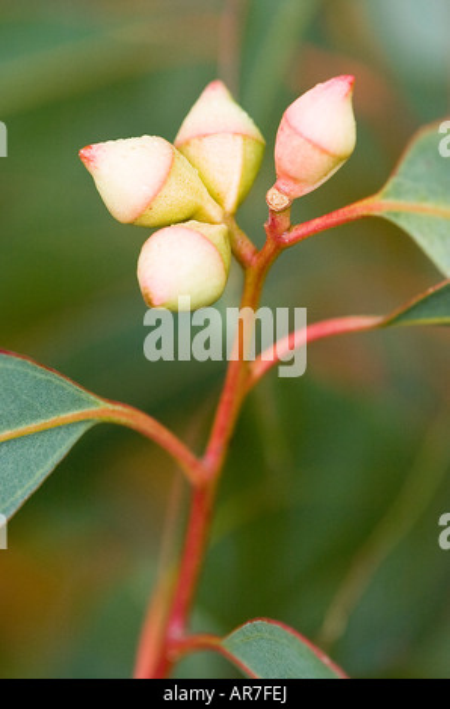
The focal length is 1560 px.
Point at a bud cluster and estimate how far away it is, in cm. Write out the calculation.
Position in the image: (216, 181)
Endpoints: (132, 224), (352, 94)
Size in the image = sqrt((352 - 132)^2 + (224 - 94)^2) = 256 px
Actual size: about 2.4 cm
Depth = focal length * actual size / size in the image = 1560 * 2.4 / 256 = 14.6 cm
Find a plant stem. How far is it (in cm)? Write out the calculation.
Position in the image: (209, 488)
Endpoints: (154, 678), (268, 239)
Size in the image = sqrt((268 - 154)^2 + (678 - 239)^2) = 454 px
Actual size: about 5.0 cm
Depth = focal length * actual size / size in the image = 1560 * 5.0 / 454 = 17.2 cm
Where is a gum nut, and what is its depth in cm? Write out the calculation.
Position in the image: (148, 181)
Endpoints: (80, 151), (221, 214)
Size in the image = sqrt((221 - 80)^2 + (214 - 151)^2) = 154 px
Actual size: about 1.5 cm
Depth = focal length * actual size / size in the image = 1560 * 1.5 / 154 = 15.2 cm
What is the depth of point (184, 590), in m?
0.17
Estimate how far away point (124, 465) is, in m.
0.24
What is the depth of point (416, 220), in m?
0.16
